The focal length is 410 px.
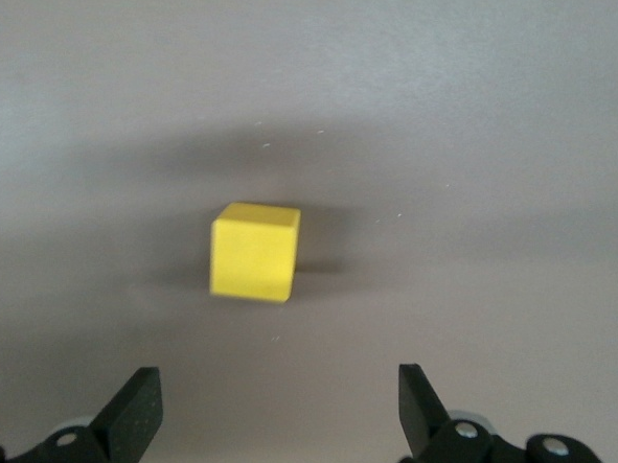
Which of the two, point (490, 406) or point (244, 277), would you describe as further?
point (490, 406)

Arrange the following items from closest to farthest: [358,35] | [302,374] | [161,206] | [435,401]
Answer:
[435,401]
[358,35]
[161,206]
[302,374]

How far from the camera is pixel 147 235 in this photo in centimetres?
30.1

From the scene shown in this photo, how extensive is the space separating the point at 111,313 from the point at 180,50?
206 mm

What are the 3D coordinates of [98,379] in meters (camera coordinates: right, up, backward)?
(-0.177, -0.125, -0.338)

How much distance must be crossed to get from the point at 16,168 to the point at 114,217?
78mm

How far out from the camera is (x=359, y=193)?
11.31 inches

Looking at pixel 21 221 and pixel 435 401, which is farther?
pixel 21 221

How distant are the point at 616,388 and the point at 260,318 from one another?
0.291 meters

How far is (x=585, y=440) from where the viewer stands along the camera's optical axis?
341 millimetres

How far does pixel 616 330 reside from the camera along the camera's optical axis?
0.311m

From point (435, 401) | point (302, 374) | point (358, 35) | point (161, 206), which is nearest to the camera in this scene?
point (435, 401)

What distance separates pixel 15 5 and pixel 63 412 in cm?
31.8

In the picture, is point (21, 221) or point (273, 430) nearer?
point (21, 221)

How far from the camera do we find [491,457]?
0.321 feet

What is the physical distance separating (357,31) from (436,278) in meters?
0.182

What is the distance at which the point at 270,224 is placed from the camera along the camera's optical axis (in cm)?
26.0

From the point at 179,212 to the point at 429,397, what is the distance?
225 mm

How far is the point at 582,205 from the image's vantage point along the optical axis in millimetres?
285

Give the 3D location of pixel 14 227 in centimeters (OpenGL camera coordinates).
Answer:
(-22.3, 0.3, -30.2)

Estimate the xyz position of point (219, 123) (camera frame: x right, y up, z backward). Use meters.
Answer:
(-0.062, 0.074, -0.276)

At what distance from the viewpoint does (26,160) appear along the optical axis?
287mm

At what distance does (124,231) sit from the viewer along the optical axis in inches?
11.83
